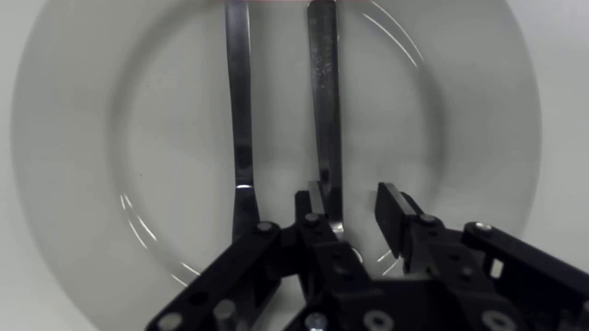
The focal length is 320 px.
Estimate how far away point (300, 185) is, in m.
0.171
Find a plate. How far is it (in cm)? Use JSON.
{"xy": [174, 146], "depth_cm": 17.2}
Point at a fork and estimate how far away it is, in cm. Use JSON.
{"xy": [326, 92], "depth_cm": 15.9}
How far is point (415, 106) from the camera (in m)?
0.166
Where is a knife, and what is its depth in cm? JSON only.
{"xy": [240, 92], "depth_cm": 16.0}
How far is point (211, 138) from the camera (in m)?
0.172
